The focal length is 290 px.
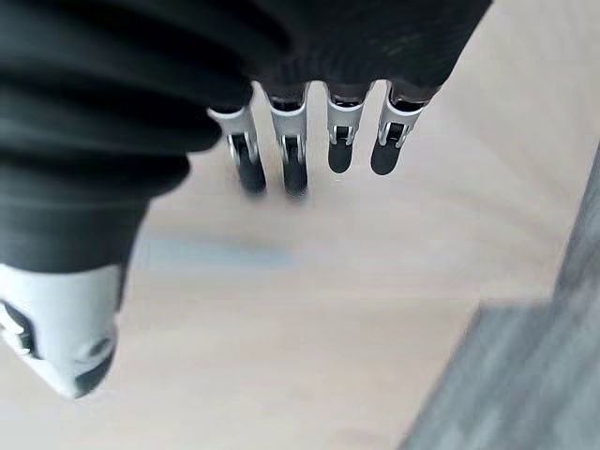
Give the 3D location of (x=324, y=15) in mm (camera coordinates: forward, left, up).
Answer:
(54, -7, 40)

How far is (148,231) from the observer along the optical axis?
0.681 feet

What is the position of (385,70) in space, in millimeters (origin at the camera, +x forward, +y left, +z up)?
(70, -24, 39)

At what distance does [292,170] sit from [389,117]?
74 millimetres

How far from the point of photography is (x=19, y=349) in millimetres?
81

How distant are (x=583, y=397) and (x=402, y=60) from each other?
2.368ft

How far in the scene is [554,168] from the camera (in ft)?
1.594

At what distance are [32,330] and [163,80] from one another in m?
0.072

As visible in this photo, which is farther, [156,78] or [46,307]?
[46,307]

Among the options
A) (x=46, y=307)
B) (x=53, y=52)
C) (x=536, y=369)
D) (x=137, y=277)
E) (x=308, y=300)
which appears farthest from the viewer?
(x=536, y=369)

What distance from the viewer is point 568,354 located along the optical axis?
0.519 metres

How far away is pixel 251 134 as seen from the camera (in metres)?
0.180

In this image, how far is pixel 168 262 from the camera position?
22.3 centimetres

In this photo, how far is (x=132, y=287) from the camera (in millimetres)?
217

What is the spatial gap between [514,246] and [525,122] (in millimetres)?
216

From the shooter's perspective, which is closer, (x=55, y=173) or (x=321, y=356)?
(x=55, y=173)

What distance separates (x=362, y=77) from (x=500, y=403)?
77.1 cm

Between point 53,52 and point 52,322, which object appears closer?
point 53,52

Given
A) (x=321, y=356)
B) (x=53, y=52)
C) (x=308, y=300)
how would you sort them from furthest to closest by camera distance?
(x=321, y=356), (x=308, y=300), (x=53, y=52)

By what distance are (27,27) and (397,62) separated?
66 mm

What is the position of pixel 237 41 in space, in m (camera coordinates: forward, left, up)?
(0.050, 0.008, 0.032)

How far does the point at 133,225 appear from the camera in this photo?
0.212ft

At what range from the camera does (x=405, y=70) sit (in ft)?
0.232
